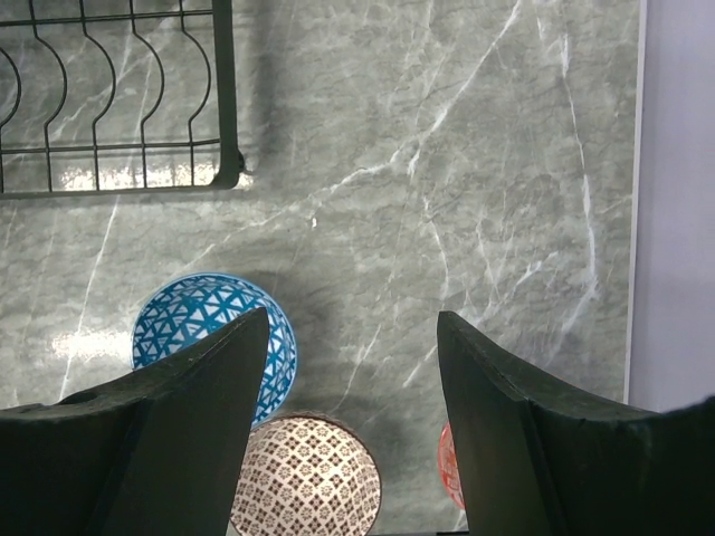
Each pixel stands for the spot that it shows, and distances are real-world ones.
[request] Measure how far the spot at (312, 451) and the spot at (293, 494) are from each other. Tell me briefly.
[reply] 6.3 cm or so.
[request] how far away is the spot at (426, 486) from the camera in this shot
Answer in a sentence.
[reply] That's 38.5 cm.
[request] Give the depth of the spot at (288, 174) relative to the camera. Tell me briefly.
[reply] About 34.9 cm.
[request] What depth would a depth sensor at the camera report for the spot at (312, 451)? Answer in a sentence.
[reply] That's 32.8 cm.
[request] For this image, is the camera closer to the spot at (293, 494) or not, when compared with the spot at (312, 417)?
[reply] no
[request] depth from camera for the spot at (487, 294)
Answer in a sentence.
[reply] It's 36.4 cm away.
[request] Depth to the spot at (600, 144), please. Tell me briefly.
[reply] 35.0 cm, roughly.
